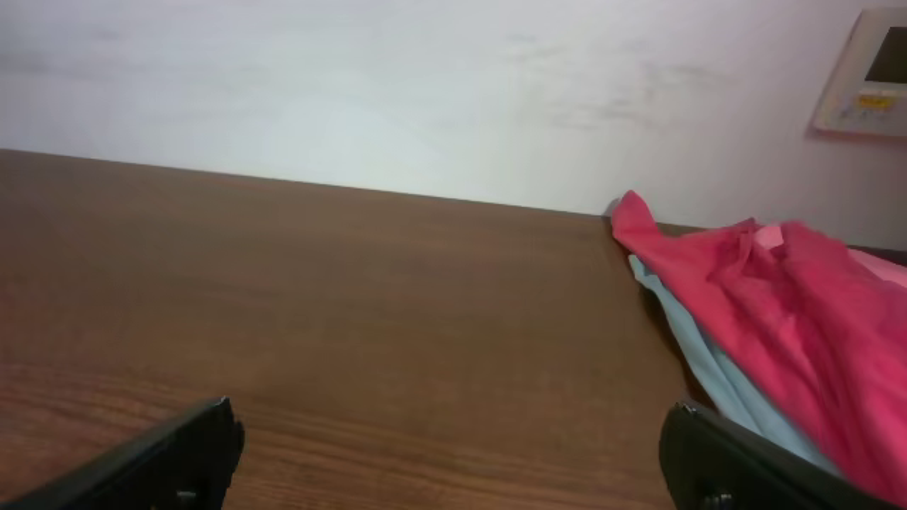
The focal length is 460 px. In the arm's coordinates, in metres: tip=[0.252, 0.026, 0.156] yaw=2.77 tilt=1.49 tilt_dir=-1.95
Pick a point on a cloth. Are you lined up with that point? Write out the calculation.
Cloth: at (804, 318)
Where the gripper would land, going straight down: below the image
Error right in the image ≈ 0.280 m
Error up in the image ≈ 0.218 m
Image right, in the arm's axes = (cos(yaw), sin(yaw)) = (cos(2.77), sin(2.77)) = (-0.932, 0.363)
Image up, in the arm's axes = (-sin(yaw), cos(yaw)) = (-0.363, -0.932)
Move = error right * image right + error up * image up = 0.280 * (-0.932, 0.363) + 0.218 * (-0.363, -0.932) = (-0.340, -0.102) m
New position = tip + move = (0.252, 0.026) + (-0.340, -0.102) = (-0.088, -0.076) m
Distance to move = sqrt((-0.340)^2 + (-0.102)^2) = 0.355 m
Lined up (within 0.02 m)? 0.355 >= 0.02, so no
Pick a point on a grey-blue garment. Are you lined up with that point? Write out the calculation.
Grey-blue garment: at (744, 405)
Where the gripper would land, going straight down: below the image
Error right in the image ≈ 0.217 m
Error up in the image ≈ 0.164 m
Image right, in the arm's axes = (cos(yaw), sin(yaw)) = (cos(2.77), sin(2.77)) = (-0.932, 0.363)
Image up, in the arm's axes = (-sin(yaw), cos(yaw)) = (-0.363, -0.932)
Move = error right * image right + error up * image up = 0.217 * (-0.932, 0.363) + 0.164 * (-0.363, -0.932) = (-0.262, -0.074) m
New position = tip + move = (0.252, 0.026) + (-0.262, -0.074) = (-0.010, -0.048) m
Distance to move = sqrt((-0.262)^2 + (-0.074)^2) = 0.272 m
Lined up (within 0.02 m)? 0.272 >= 0.02, so no
